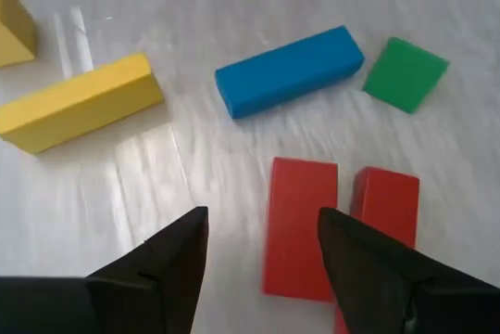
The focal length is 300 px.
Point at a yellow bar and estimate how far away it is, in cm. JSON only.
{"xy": [77, 100], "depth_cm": 13.6}
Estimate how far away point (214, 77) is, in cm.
17.0
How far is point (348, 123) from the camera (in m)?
0.160
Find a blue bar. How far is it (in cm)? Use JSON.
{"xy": [288, 70], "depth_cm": 15.3}
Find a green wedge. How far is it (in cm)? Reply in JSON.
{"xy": [404, 75], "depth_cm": 15.4}
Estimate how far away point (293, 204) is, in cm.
13.3
